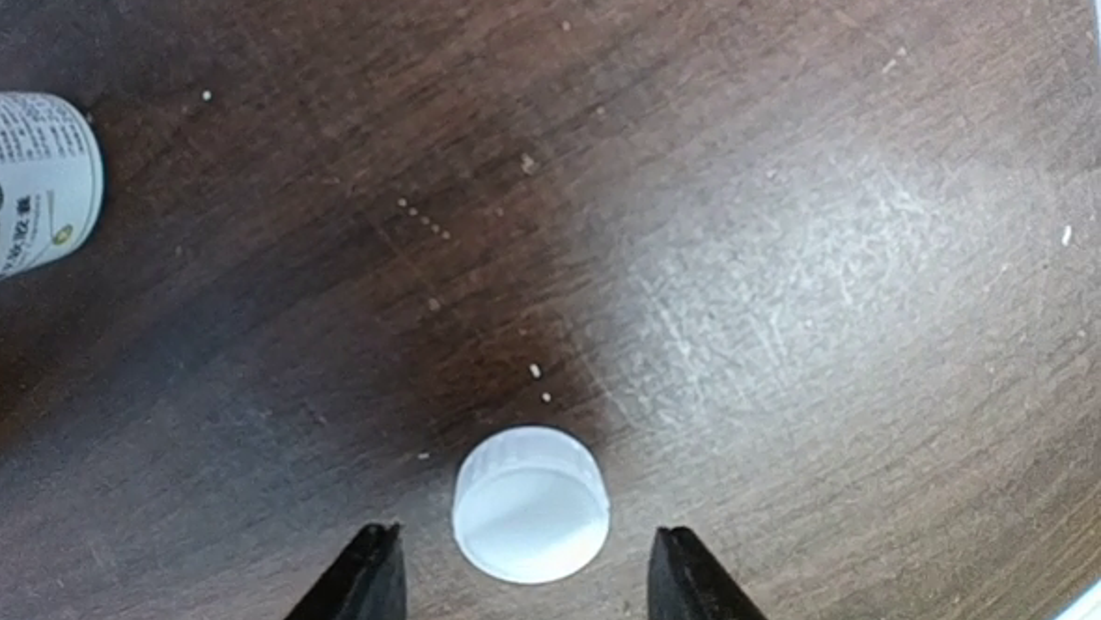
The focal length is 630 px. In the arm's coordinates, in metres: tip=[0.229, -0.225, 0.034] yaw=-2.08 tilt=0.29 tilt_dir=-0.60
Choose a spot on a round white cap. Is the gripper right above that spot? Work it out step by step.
Round white cap: pixel (530, 495)
Where the gripper would land: (524, 513)
Offset right in the picture ≈ 0.002 m
Offset up in the picture ≈ 0.003 m
Picture right, in the arm's axes = (cos(yaw), sin(yaw)) = (cos(-2.08), sin(-2.08)) = (-0.487, -0.873)
Picture up, in the arm's axes = (-sin(yaw), cos(yaw)) = (0.873, -0.487)
Move = offset right × picture right + offset up × picture up = 0.002 × (-0.487, -0.873) + 0.003 × (0.873, -0.487) = (0.002, -0.003) m
New position = tip + move = (0.229, -0.225) + (0.002, -0.003) = (0.231, -0.228) m
Length of the move = √(0.002² + (-0.003)²) = 0.004 m
Lined up (within 0.02 m)? 0.004 < 0.02, so yes
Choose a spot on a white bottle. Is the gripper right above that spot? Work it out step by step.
White bottle: pixel (4, 167)
Where the gripper would land: (524, 513)
Offset right in the picture ≈ -0.082 m
Offset up in the picture ≈ 0.065 m
Picture right, in the arm's axes = (cos(yaw), sin(yaw)) = (cos(-2.08), sin(-2.08)) = (-0.487, -0.873)
Picture up, in the arm's axes = (-sin(yaw), cos(yaw)) = (0.873, -0.487)
Move = offset right × picture right + offset up × picture up = -0.082 × (-0.487, -0.873) + 0.065 × (0.873, -0.487) = (0.097, 0.040) m
New position = tip + move = (0.229, -0.225) + (0.097, 0.040) = (0.326, -0.185) m
Length of the move = √(0.097² + 0.040²) = 0.105 m
Lined up (within 0.02 m)? 0.105 ≥ 0.02, so no
